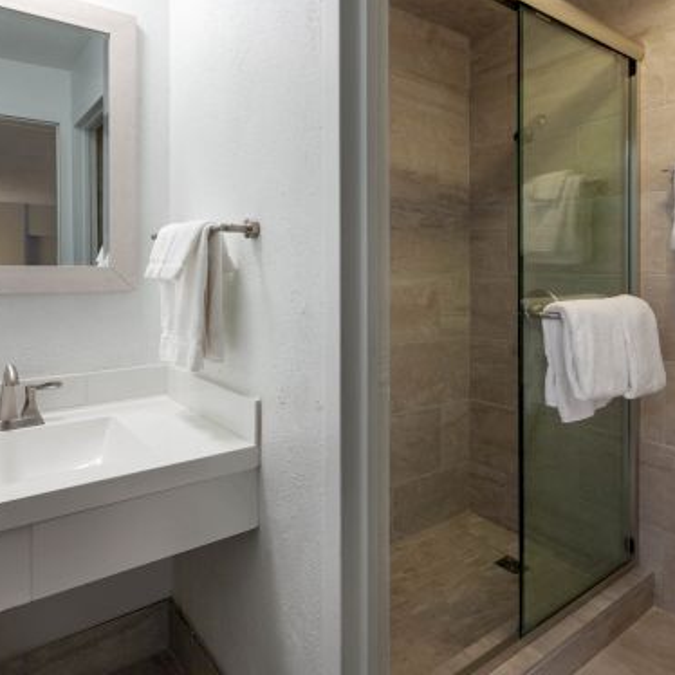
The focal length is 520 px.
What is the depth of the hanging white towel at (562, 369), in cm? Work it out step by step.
Opposite edges: (541, 319), (598, 410)
Real size ≈ 31.8 cm
Size in pixels = √((598 − 541)² + (410 − 319)²) = 107 px
Distance = focal length × real size ÷ size in pixels = 520 × 31.8 ÷ 107 = 154.5 cm
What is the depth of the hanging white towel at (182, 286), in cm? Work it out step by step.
Opposite edges: (189, 220), (183, 370)
Real size ≈ 35.3 cm
Size in pixels = √((189 − 183)² + (370 − 220)²) = 150 px
Distance = focal length × real size ÷ size in pixels = 520 × 35.3 ÷ 150 = 122.4 cm
